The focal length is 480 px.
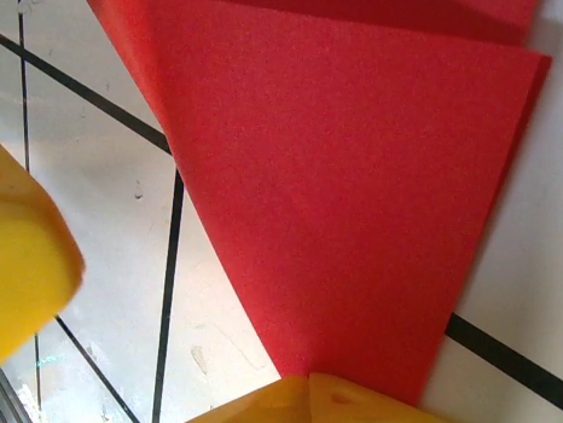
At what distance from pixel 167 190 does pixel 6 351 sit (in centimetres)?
5.9

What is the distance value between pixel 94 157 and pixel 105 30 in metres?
0.04

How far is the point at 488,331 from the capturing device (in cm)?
6.6

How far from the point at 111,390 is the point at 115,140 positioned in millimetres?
93

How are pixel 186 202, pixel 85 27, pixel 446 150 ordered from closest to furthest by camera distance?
pixel 446 150 → pixel 186 202 → pixel 85 27

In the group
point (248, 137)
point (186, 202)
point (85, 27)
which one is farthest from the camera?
point (85, 27)

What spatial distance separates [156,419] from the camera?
14.8 cm

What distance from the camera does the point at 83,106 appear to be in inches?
5.67

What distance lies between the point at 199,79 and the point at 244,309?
0.05 meters

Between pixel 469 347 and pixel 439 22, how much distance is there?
0.149 feet

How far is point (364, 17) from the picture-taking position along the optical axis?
67 mm

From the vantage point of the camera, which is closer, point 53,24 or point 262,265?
point 262,265

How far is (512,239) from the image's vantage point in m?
0.06

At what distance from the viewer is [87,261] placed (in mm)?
164

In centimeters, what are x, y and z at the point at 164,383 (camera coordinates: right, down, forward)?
(-3.4, 5.1, 14.0)

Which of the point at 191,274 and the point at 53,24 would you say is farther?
the point at 53,24

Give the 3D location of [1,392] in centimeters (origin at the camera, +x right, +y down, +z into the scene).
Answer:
(-17.5, 11.3, 30.0)

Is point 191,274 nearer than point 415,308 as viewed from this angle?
No

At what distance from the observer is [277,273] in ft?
0.30

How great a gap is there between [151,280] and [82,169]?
46 millimetres

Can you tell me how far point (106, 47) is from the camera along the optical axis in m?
0.13

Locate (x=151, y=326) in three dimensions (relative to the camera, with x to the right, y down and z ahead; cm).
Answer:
(-3.8, 3.4, 13.9)

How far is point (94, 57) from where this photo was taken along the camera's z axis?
0.13 meters
